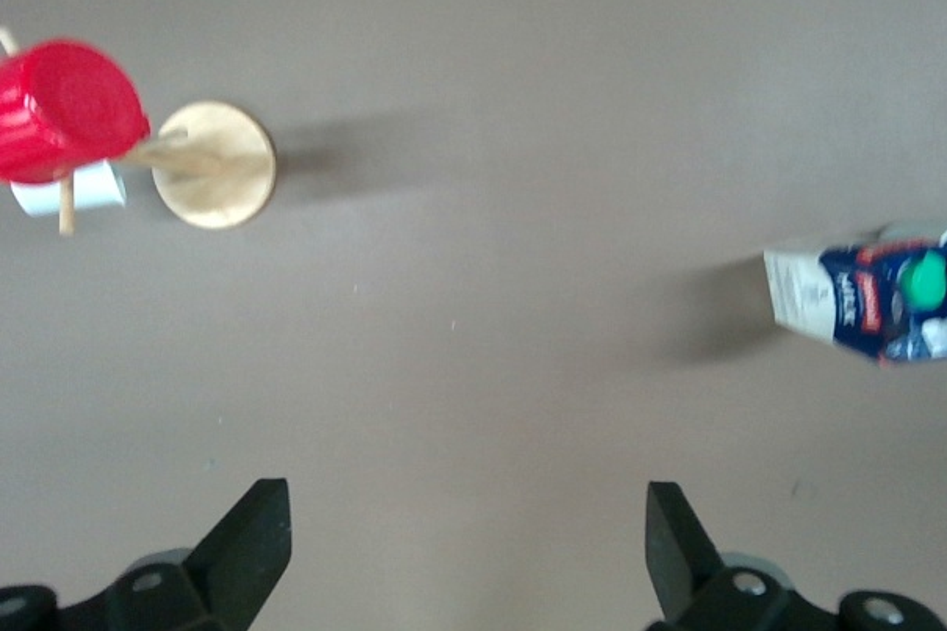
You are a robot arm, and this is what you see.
fingertips to the green cap at (924, 277) (cm; count left and up and forward as positive):
(-29.8, 4.7, 25.5)
